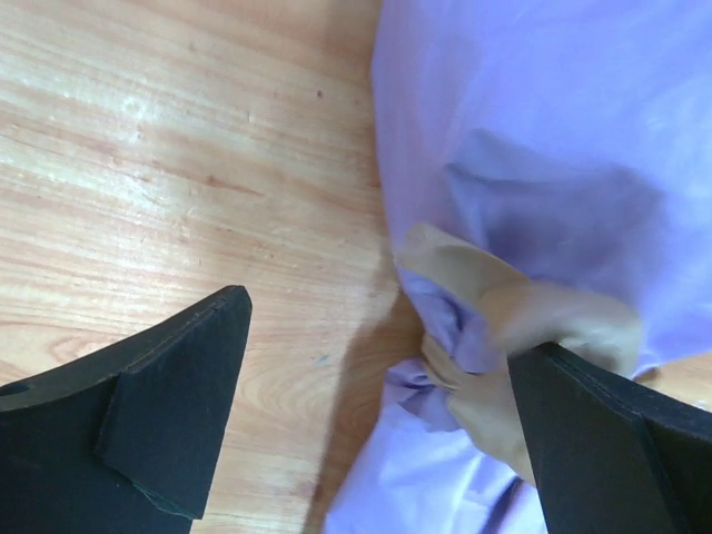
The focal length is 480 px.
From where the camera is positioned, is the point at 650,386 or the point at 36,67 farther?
the point at 650,386

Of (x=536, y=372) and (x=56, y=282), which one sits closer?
(x=536, y=372)

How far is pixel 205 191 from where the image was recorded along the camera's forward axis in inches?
7.14

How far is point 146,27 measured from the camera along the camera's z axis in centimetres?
16.0

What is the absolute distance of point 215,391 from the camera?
0.409 feet

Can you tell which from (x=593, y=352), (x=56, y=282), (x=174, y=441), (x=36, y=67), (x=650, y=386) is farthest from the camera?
(x=650, y=386)

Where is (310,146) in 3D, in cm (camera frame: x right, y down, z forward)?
(-1.7, -4.5, 18.2)

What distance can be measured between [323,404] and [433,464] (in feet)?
0.20

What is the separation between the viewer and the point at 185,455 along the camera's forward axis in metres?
0.11

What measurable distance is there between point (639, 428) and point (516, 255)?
74 mm

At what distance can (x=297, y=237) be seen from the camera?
0.636ft

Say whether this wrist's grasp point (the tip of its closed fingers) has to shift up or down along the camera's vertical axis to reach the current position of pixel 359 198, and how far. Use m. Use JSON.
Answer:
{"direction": "up", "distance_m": 0.047}

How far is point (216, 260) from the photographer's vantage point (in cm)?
19.1

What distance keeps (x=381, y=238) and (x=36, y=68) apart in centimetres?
13.3

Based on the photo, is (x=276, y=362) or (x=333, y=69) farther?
(x=276, y=362)

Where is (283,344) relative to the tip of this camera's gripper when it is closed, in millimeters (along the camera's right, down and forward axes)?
(-36, 13, 60)

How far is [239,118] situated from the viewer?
17.5 centimetres

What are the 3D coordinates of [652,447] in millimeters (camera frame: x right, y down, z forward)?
(44, 27, 68)

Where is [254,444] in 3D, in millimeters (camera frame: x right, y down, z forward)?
(-47, 83, 224)

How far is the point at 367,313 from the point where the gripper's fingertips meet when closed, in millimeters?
62

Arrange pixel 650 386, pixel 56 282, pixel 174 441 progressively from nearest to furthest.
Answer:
1. pixel 174 441
2. pixel 56 282
3. pixel 650 386

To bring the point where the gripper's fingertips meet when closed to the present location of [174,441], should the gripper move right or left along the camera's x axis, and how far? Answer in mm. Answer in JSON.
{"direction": "left", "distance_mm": 43}

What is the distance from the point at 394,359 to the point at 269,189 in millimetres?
96

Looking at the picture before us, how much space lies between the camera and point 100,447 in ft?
0.24

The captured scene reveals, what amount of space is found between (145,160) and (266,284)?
0.06 meters

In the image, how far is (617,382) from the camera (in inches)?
3.66

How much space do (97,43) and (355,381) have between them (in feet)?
0.54
